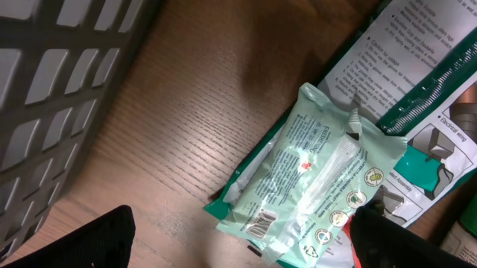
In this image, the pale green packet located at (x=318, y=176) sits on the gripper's right.
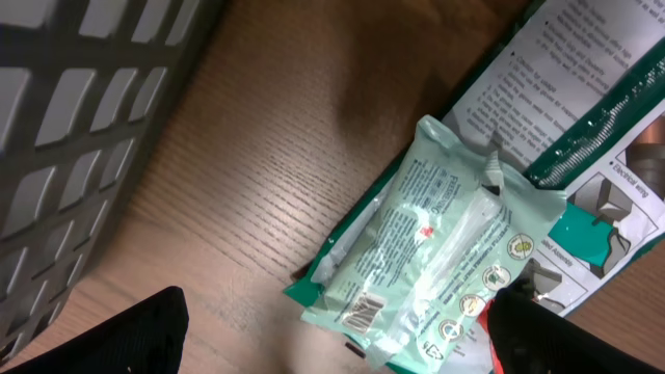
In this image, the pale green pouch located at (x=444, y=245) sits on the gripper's right.
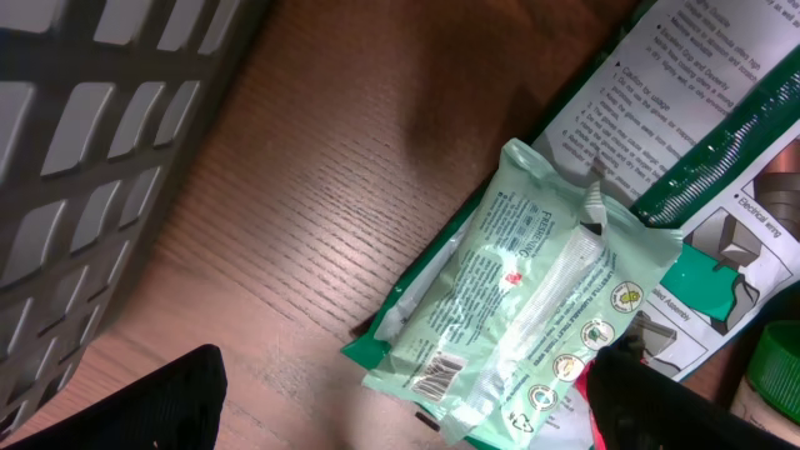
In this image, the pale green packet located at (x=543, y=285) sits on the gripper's right.
